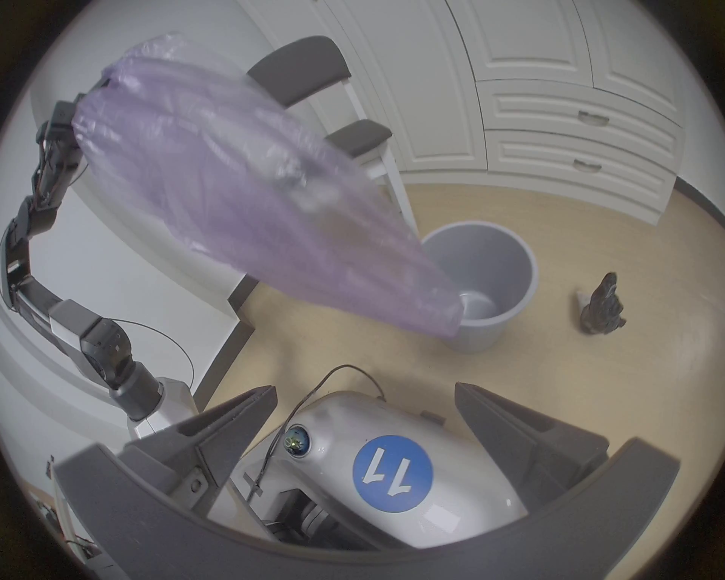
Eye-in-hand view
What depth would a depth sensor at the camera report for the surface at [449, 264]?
44.3 centimetres.
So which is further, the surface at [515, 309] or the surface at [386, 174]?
The surface at [386, 174].
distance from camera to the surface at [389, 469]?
17.7 centimetres.
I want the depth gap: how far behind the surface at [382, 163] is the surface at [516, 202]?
23.8 centimetres.
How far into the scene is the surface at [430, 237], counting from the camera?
38.0 centimetres.
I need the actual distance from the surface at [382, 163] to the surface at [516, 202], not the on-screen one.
62.0 centimetres.
